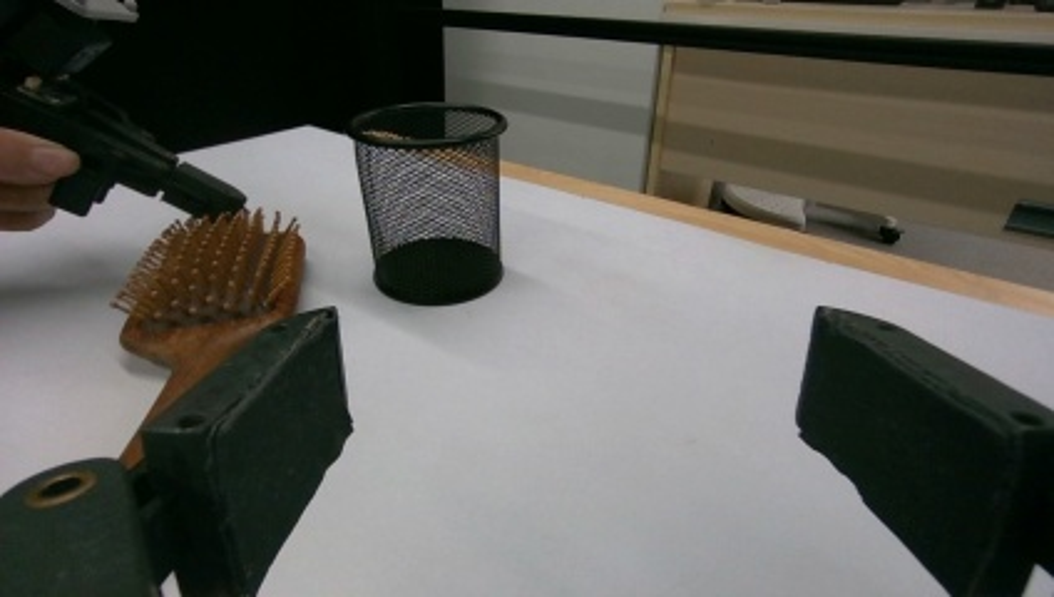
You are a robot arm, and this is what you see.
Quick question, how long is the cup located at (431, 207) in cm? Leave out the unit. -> 12.5
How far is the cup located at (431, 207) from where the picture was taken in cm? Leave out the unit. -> 29.1
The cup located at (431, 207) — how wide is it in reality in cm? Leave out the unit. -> 7.6
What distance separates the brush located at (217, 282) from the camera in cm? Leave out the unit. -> 27.7
